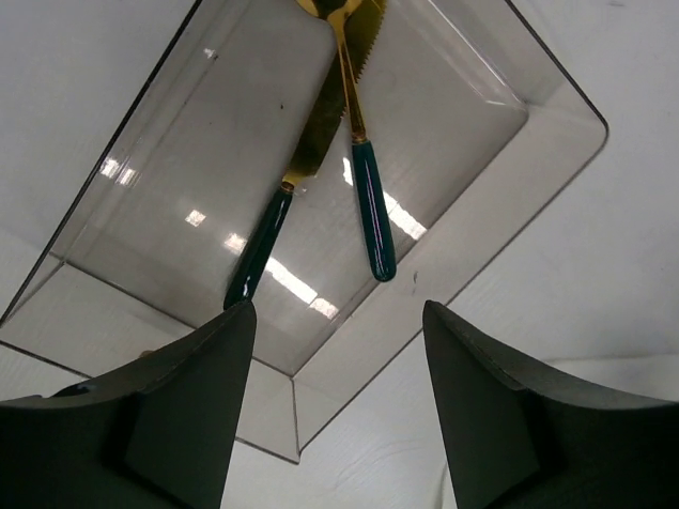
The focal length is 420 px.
Check whether the distance from the camera to the smoky tray at pixel (533, 126) is below 10 cm.

no

The point at (257, 104) and the smoky tray at pixel (533, 126): distance? A rough figure will do.

approx. 15 cm

How far into the scene is the point at (574, 383), counting from the camera? A rough figure will do.

approx. 8 cm

